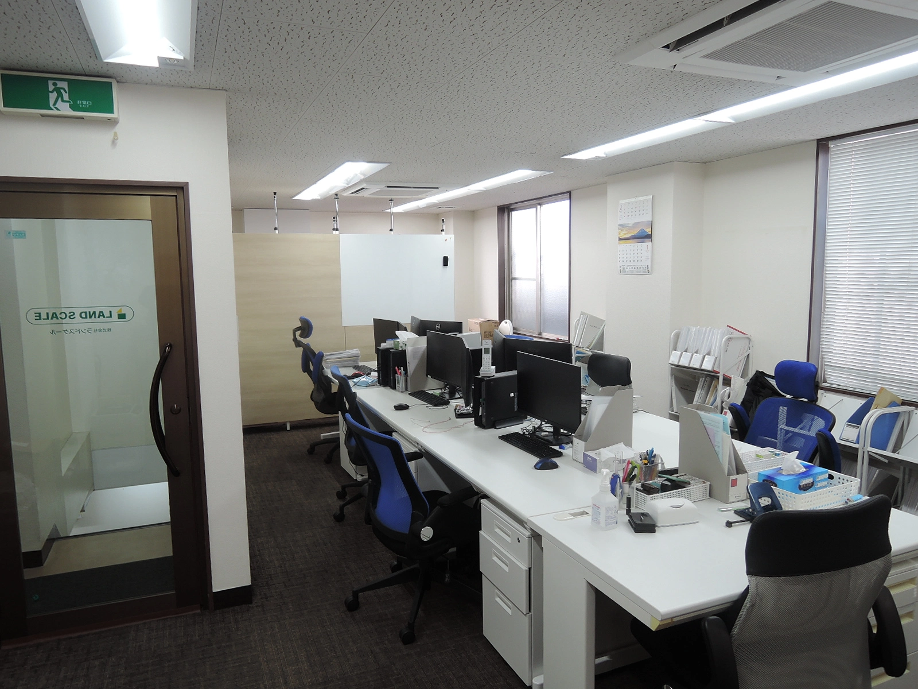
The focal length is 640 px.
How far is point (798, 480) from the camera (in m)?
2.321
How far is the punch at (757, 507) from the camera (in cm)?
219.6
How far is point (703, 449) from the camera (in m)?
2.404
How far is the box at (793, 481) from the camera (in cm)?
236.3
